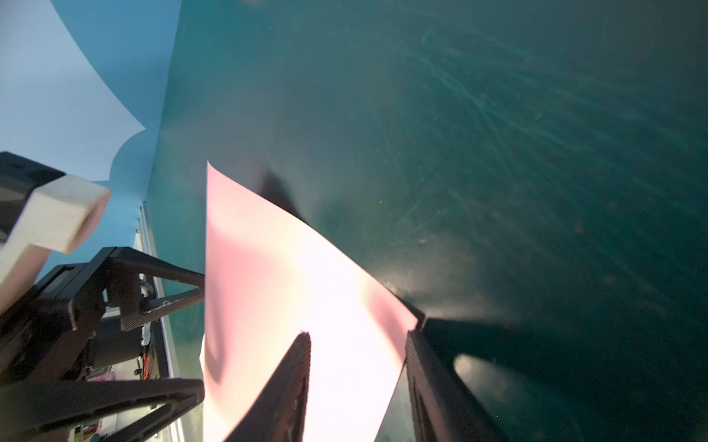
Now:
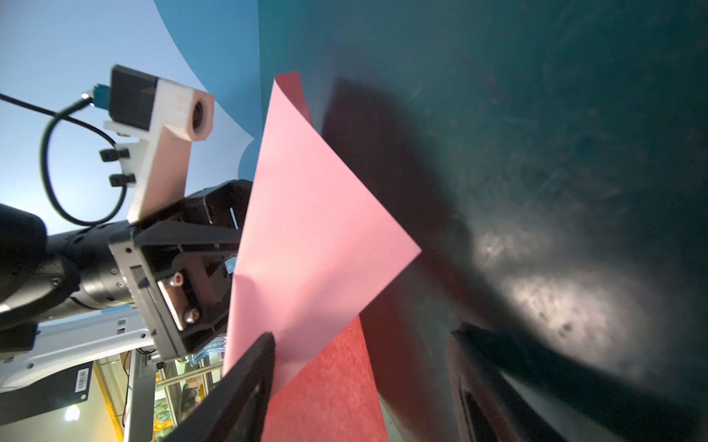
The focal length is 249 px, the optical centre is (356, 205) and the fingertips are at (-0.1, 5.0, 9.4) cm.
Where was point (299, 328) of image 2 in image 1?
out of view
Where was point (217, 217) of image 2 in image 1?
[85, 312]
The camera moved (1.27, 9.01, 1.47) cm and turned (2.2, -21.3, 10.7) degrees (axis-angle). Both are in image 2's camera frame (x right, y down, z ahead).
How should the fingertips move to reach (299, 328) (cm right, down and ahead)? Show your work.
Same point in image 1: out of view, so can't triangulate
Depth by eye ≈ 9.8 cm
Right of the camera ≈ -2.3 cm
Down from the camera ≈ 4.6 cm
Offset = (right, down, depth) - fingertips = (-2.3, 4.6, 9.8) - (-0.1, 5.0, 9.4) = (-2.2, -0.4, 0.4) cm
Between the fingers? maybe
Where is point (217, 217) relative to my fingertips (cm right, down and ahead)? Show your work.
Same point in image 1: (85, 312)
Lens distortion: small
Corrected for the turn = (85, 312) rotated by (-2.2, 21.3, -10.7) degrees = (249, 327)
Disparity in y = 327 - 217 = 110 px
Pixels from centre = 327 - 205 = 122 px
Depth = (focal length × move down - pixels from centre × move ahead) / disparity = (249 × 9.01 - 122 × 1.47) / 110 = (2243.49 - 179.34) / 110 = 2064.15 / 110 = 18.8 cm
Right of the camera = (x - centre x) × depth / focal length = (217 - 356) × 18.8 / 249 = -10.5 cm
Down from the camera = (y - centre y) × depth / focal length = (217 - 205) × 18.8 / 249 = 0.9 cm
Offset = (right, down, depth) - fingertips = (-10.5, 0.9, 18.8) - (-0.1, 5.0, 9.4) = (-10.4, -4.1, 9.4) cm
Between the fingers? no
